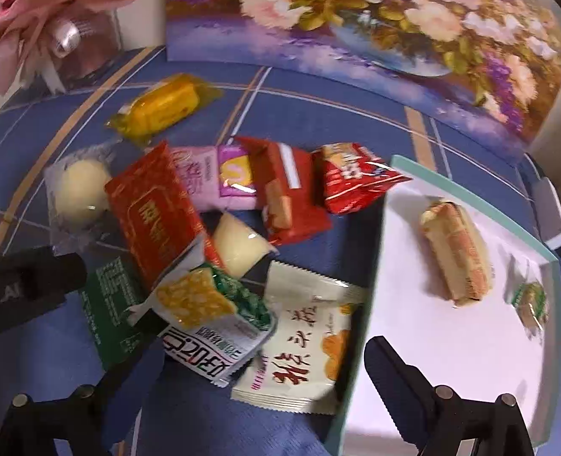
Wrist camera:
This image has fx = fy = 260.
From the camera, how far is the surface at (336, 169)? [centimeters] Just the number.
16.8
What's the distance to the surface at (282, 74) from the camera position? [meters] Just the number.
0.307
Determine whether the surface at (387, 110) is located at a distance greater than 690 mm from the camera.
No.
